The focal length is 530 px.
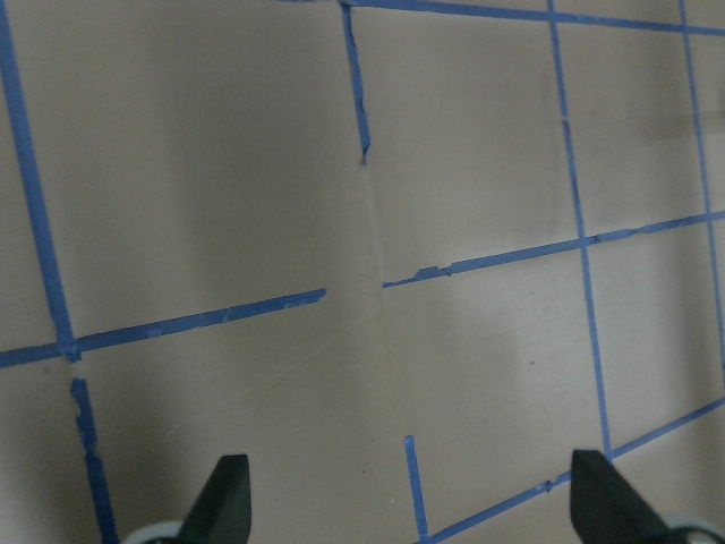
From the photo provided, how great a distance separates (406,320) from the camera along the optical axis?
464 millimetres

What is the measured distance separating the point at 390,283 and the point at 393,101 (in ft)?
0.521

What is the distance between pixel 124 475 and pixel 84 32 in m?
0.300

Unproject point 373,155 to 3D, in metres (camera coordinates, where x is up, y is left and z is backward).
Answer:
(0.101, -0.006, -0.448)

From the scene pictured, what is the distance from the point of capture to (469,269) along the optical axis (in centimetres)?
49.6

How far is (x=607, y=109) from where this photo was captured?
58.5cm

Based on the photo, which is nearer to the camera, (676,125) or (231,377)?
(231,377)

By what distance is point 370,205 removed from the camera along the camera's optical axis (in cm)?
44.8

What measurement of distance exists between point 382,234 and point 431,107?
12.7cm

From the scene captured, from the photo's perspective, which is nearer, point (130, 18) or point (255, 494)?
point (130, 18)

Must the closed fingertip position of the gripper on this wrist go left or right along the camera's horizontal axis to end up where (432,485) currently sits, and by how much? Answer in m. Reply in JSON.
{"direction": "right", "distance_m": 0.048}

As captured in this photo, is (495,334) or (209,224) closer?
(209,224)

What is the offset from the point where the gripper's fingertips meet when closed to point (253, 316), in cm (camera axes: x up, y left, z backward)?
(2.5, 9.8, -24.1)

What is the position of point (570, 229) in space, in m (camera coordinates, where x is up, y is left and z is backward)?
(0.047, -0.217, -0.558)

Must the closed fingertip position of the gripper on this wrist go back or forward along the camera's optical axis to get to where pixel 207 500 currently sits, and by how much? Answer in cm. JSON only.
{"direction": "back", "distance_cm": 4.0}

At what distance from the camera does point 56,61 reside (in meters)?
0.341

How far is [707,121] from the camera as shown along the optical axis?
0.671m

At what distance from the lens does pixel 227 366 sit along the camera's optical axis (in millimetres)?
392

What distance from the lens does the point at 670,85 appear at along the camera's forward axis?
25.05 inches

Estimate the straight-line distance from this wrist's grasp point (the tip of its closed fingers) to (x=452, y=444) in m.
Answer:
0.349

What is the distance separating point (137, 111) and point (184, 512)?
0.287 meters

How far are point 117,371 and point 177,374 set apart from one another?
0.129 ft

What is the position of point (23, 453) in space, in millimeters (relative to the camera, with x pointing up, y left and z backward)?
(-115, 218, -333)

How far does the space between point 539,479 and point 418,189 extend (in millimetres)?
322

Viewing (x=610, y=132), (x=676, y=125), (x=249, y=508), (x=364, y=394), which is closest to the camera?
(x=249, y=508)

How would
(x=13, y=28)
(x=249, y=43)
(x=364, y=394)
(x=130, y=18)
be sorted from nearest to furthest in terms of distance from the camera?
1. (x=13, y=28)
2. (x=130, y=18)
3. (x=249, y=43)
4. (x=364, y=394)

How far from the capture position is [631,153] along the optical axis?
0.603 m
